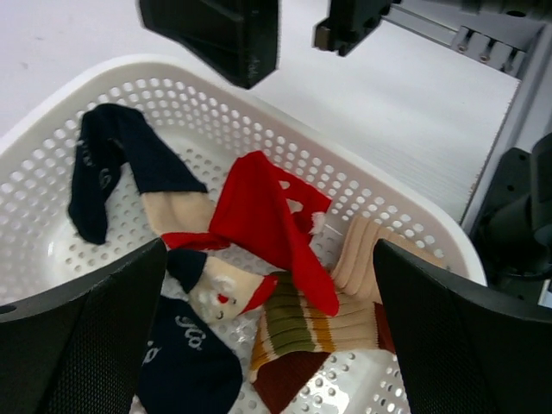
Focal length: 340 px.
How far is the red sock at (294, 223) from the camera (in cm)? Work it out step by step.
Actual size ≈ 7.5 cm
Opposite edges: (268, 261), (318, 191)
Apparent size = √((318 − 268)² + (261 − 191)²) = 86 px
Distance from the camera = focal length × actual size ÷ apparent size = 340 × 7.5 ÷ 86 = 29.7 cm
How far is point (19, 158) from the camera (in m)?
0.257
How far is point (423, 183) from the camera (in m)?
0.340
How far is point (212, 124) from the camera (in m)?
0.315
